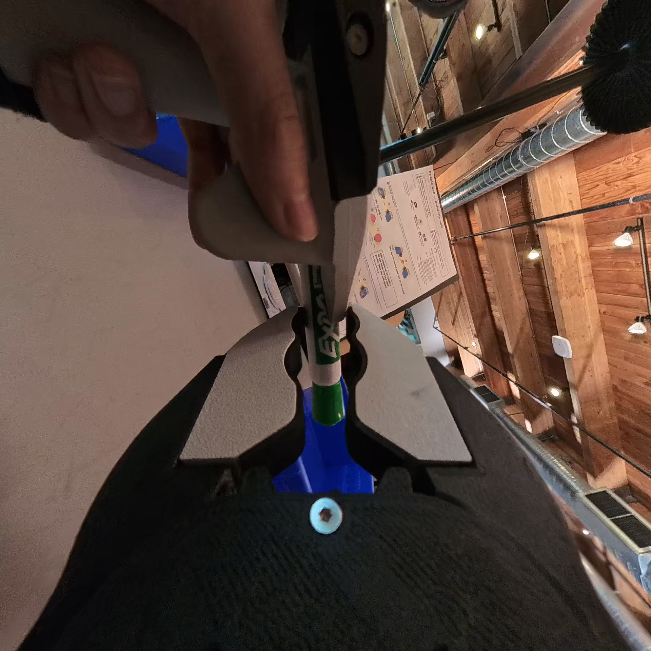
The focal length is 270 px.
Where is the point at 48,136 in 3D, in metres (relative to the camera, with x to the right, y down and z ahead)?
(-0.213, -0.145, 0.210)

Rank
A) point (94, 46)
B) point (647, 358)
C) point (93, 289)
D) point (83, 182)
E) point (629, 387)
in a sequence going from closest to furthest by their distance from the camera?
1. point (94, 46)
2. point (93, 289)
3. point (83, 182)
4. point (647, 358)
5. point (629, 387)

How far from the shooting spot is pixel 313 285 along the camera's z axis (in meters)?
0.123

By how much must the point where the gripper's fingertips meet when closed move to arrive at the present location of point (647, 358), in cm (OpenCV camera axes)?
(319.6, 33.2, 256.4)

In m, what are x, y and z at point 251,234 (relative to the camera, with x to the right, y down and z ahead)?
(-0.024, -0.030, 0.090)

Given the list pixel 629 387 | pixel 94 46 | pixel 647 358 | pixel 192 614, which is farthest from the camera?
pixel 629 387

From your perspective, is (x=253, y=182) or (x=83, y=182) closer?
(x=253, y=182)

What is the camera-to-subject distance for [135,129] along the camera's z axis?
0.273 feet

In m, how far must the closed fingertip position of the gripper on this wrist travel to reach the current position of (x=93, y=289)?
0.185

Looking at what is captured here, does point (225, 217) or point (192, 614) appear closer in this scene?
point (192, 614)

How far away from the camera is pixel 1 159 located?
17.2cm

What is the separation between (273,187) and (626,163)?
3.719 m

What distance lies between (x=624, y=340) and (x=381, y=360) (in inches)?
166.00

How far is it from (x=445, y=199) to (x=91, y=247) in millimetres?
4826

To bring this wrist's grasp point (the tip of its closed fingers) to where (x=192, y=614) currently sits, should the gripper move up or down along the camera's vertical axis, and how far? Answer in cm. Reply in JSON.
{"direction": "down", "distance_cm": 5.0}

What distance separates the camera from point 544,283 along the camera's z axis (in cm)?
382.4

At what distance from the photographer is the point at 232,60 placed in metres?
0.064

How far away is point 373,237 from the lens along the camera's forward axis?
59.2 cm

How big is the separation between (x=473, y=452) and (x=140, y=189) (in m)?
0.381

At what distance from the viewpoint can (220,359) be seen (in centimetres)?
9.3

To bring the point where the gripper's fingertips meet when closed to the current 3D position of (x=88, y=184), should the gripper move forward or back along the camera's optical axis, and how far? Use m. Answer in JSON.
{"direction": "forward", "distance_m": 0.088}

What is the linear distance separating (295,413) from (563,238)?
4011 mm

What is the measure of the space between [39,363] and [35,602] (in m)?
0.113

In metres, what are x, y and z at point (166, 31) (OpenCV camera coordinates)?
(-0.042, -0.077, 0.072)

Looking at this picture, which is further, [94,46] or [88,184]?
[88,184]

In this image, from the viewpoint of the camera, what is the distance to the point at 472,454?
2.54 inches

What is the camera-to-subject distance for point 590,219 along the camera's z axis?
2.848 metres
